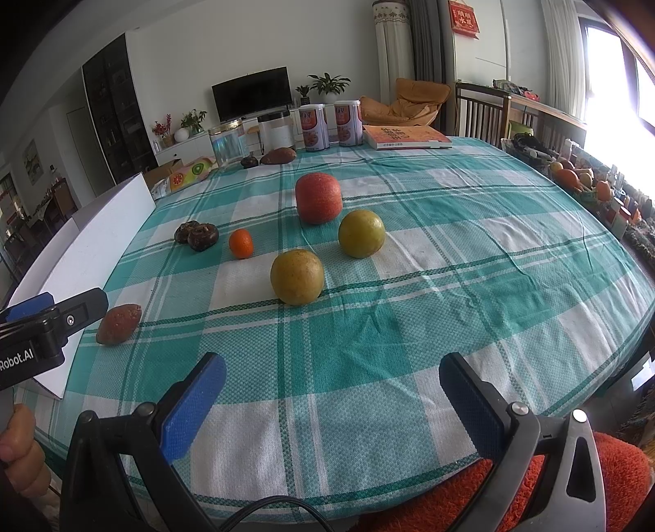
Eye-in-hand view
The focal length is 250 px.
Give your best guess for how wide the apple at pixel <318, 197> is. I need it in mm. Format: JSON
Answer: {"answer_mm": 55}
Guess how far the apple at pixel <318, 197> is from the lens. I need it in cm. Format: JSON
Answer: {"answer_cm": 28.4}
